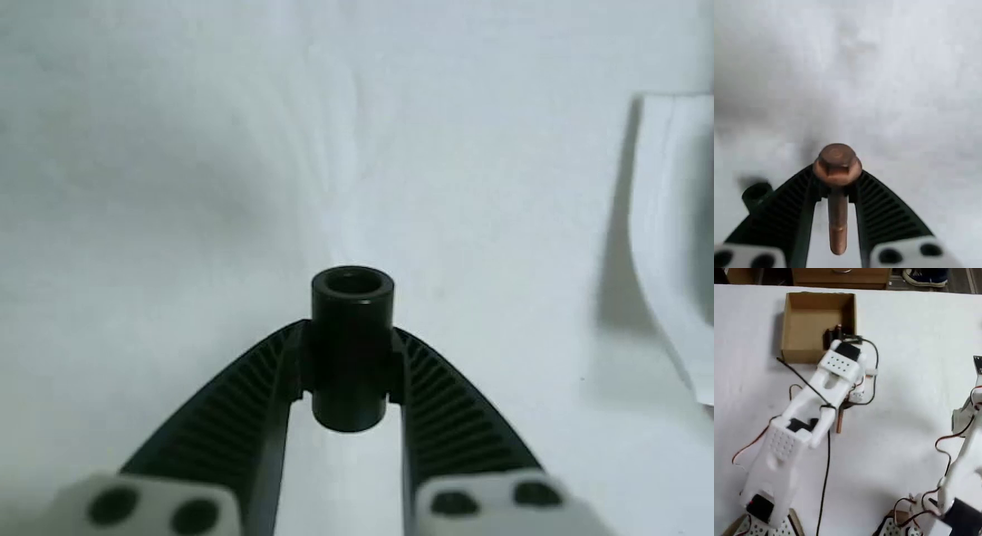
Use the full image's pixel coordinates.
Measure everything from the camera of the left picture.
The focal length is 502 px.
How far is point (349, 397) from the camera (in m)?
0.131
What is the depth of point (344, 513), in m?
0.212
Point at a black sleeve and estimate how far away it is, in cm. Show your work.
Location: (351, 363)
Edge pixels: (354, 265), (354, 432)
Size in the image = 432 - 265 = 167 px
True size ~ 4.5 cm
Depth = focal length * true size / size in the image = 502 * 4.5 / 167 = 13.5 cm
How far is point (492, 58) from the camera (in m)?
0.172
